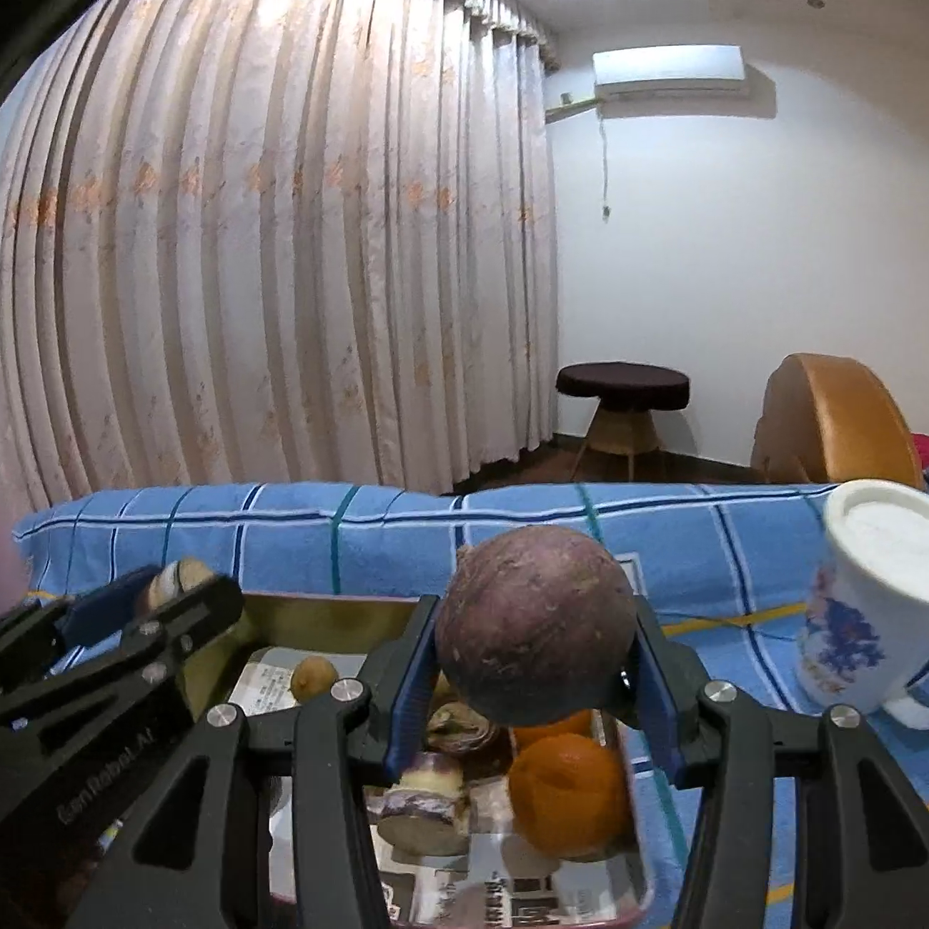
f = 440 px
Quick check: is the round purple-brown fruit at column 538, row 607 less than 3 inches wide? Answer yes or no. Yes
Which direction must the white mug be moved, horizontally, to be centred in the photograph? left
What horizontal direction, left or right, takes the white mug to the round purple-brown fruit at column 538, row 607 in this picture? left
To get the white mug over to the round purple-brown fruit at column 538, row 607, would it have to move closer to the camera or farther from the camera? closer
